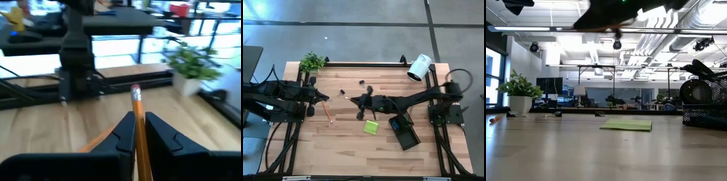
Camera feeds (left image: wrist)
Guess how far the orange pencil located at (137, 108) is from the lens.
The orange pencil located at (137, 108) appears at a camera distance of 10.3 centimetres.

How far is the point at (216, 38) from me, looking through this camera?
From where the picture was taken, the point at (216, 38) is about 421.2 centimetres away.

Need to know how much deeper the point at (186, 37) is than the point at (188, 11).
The range offset of the point at (186, 37) beyond the point at (188, 11) is 101.4 centimetres.

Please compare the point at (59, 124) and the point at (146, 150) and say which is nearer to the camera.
Of the two, the point at (59, 124) and the point at (146, 150), the one nearest the camera is the point at (146, 150).

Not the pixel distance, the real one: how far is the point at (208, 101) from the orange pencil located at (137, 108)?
Taking depth into account, the point at (208, 101) and the orange pencil located at (137, 108) are 48.0 centimetres apart.

